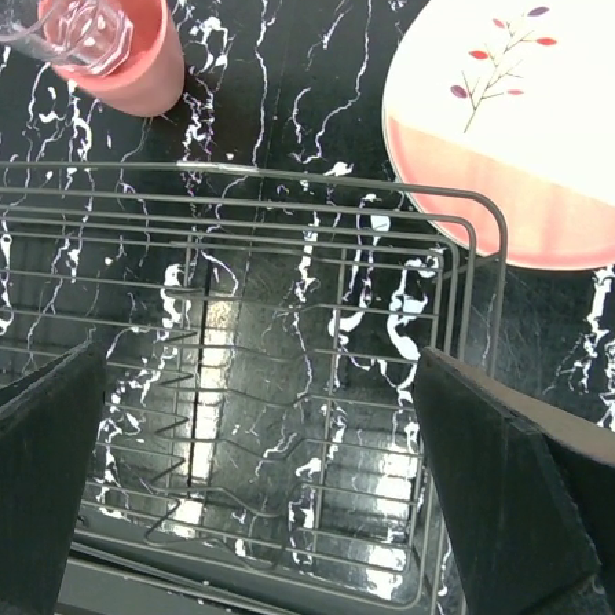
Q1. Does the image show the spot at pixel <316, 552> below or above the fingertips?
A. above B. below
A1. B.

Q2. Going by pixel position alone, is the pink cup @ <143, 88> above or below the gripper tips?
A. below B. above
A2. B.

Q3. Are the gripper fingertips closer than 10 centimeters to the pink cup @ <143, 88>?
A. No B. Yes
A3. A.

